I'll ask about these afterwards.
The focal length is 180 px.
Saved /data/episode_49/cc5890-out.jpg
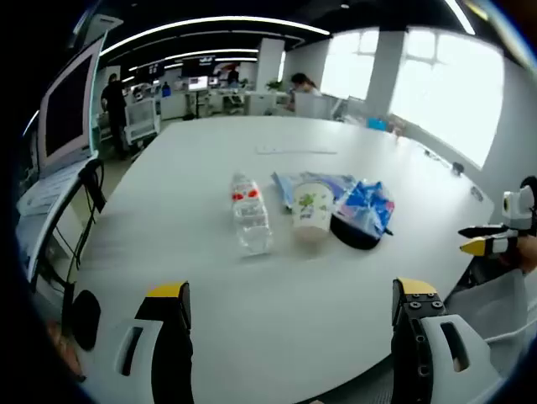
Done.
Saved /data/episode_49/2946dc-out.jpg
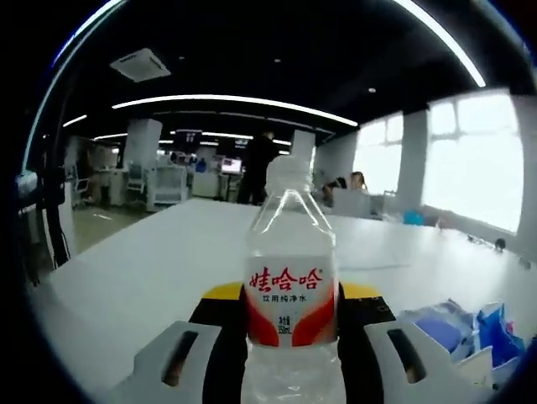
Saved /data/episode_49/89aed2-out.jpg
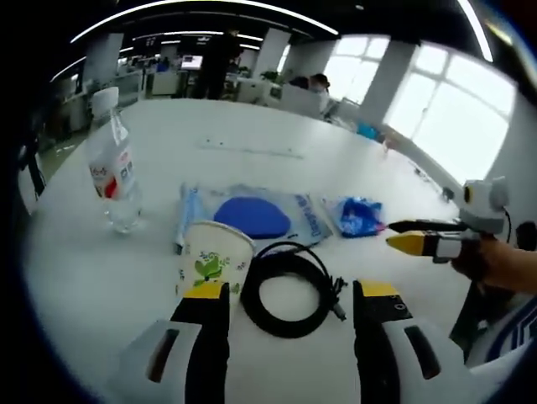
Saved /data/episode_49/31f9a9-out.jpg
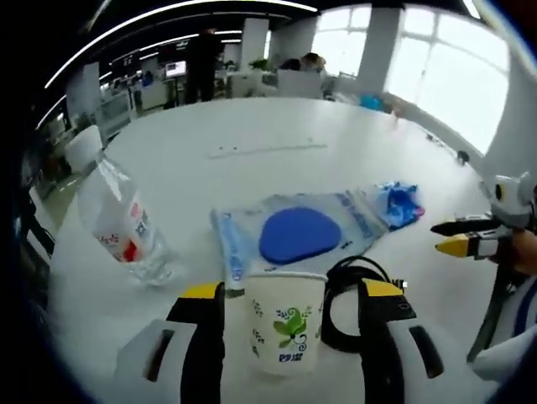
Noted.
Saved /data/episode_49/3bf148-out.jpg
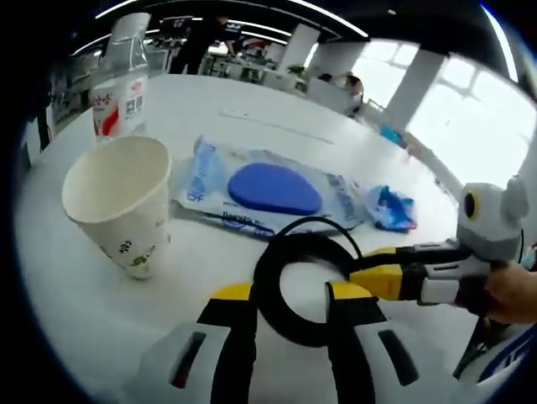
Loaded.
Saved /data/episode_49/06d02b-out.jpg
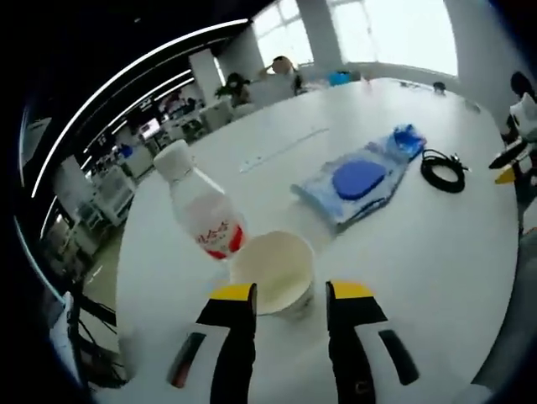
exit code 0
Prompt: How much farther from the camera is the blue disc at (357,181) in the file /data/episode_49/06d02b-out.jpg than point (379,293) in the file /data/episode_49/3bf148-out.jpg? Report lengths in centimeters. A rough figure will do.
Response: 16 centimeters.

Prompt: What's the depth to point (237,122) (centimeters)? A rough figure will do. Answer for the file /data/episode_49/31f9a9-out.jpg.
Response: 50 centimeters.

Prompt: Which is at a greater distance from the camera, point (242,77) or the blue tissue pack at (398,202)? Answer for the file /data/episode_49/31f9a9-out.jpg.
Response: Point (242,77).

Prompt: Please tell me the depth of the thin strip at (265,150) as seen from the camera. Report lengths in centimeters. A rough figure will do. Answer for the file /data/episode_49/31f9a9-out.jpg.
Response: 39 centimeters.

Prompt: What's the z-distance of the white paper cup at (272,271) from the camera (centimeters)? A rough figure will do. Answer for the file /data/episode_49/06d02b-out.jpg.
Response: 13 centimeters.

